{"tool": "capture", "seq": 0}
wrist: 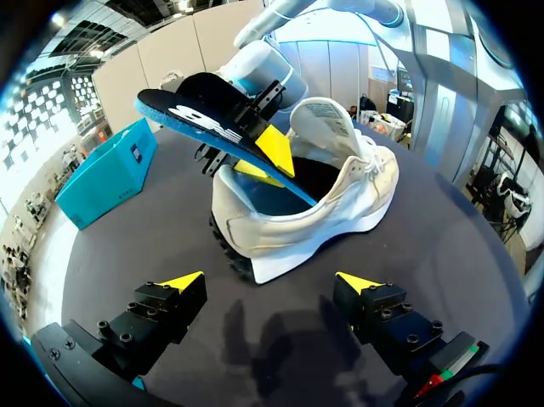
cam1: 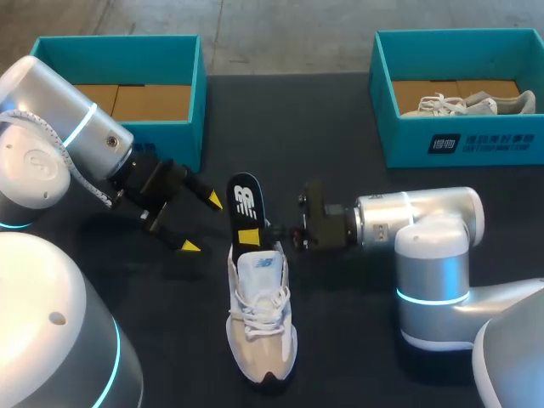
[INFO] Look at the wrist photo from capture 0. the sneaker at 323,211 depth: 6.0 in
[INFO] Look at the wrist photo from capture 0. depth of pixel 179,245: 9.6 in
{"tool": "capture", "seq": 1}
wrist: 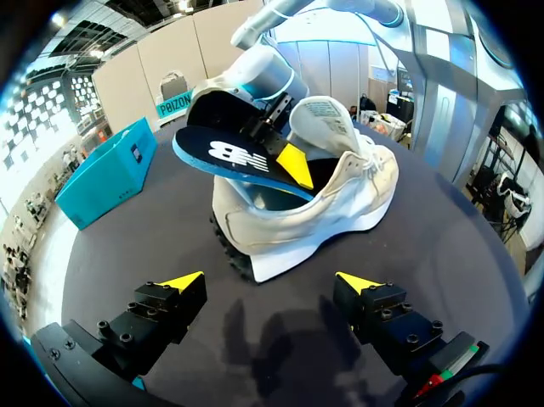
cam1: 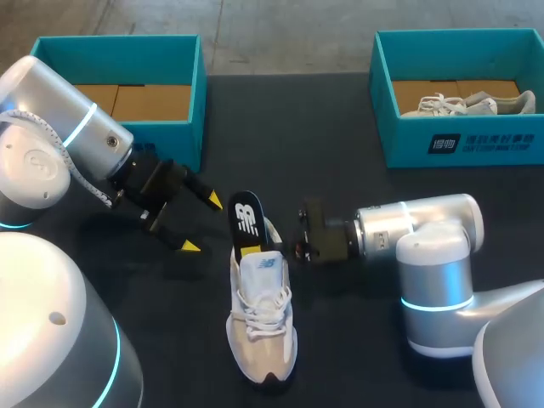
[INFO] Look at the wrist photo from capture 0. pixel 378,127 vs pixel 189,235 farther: pixel 378,127
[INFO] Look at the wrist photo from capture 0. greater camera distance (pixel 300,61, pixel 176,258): pixel 300,61
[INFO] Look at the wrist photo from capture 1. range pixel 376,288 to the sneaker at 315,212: 3.8 in
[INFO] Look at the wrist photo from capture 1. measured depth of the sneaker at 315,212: 6.1 in
